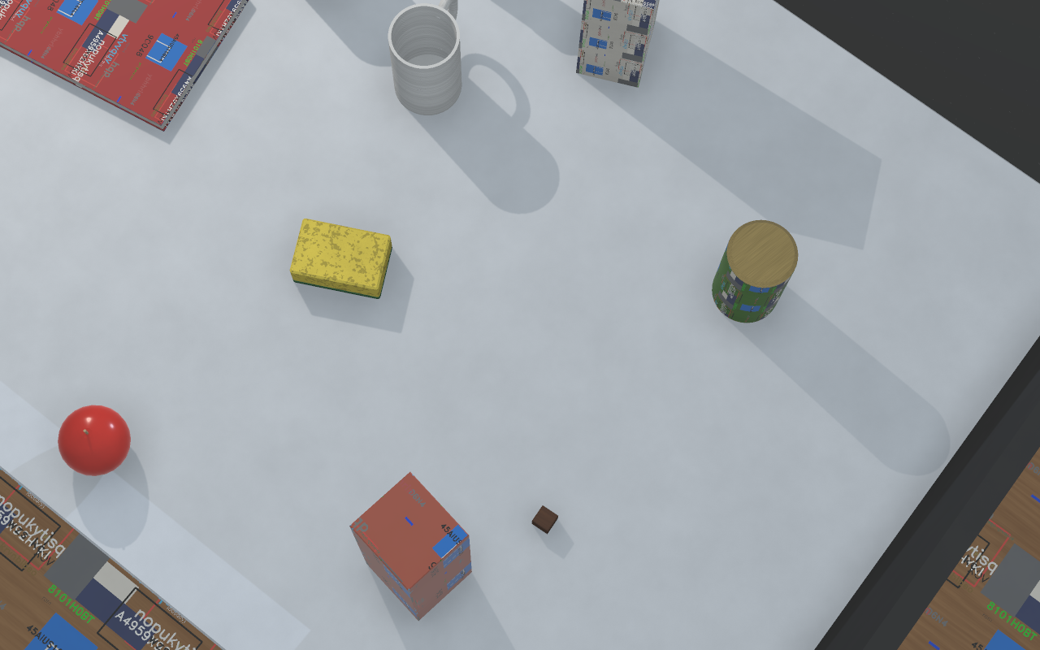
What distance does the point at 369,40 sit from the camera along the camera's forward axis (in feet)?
5.868

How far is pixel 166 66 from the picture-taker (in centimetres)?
175.9

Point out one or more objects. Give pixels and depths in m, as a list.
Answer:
- sponge [341, 258]: 1.686 m
- block [544, 519]: 1.632 m

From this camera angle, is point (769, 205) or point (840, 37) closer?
point (769, 205)

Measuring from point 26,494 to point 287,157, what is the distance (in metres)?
0.758

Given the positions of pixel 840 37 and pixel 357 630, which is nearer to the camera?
pixel 357 630

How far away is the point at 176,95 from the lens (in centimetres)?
175.0

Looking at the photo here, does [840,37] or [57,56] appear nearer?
[57,56]

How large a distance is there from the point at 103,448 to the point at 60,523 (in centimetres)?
69.1

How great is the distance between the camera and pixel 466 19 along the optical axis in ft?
5.895

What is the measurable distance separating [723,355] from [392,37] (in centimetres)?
44.6

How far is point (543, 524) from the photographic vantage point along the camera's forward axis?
1630 mm

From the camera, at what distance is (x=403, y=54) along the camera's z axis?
1755 mm

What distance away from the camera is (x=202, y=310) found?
1.703 m

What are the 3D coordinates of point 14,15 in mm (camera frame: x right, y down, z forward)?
(-516, -316, 1772)

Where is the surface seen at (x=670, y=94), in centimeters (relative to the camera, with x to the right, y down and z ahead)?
(15.4, -23.5, 177.6)

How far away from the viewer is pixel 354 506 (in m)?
1.651

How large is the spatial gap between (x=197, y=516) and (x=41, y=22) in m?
0.537
